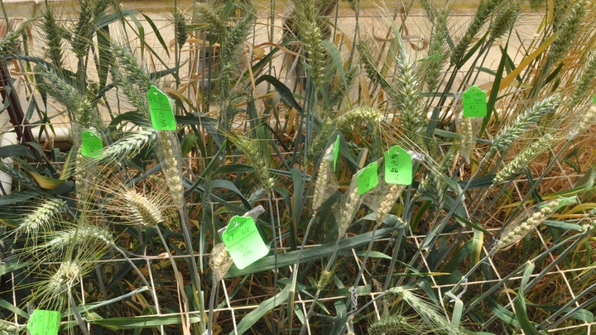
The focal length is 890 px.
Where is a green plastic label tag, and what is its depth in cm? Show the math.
Location: (243, 241)
Edge pixels: (235, 216), (251, 263)
Apparent span = √((251 − 235)² + (263 − 216)²) = 50 px
Physical span ≈ 4.8 cm
Distance = focal length × physical span / apparent span = 890 × 4.8 / 50 = 85.4 cm
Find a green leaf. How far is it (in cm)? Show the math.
Location: (313, 253)
Edge pixels: (225, 275), (397, 230)
Apparent span = √((397 − 225)² + (275 − 230)²) = 178 px
Physical span ≈ 20.4 cm
Distance = focal length × physical span / apparent span = 890 × 20.4 / 178 = 102.0 cm
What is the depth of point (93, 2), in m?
1.04
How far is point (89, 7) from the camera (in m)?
1.03
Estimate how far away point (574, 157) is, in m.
1.36
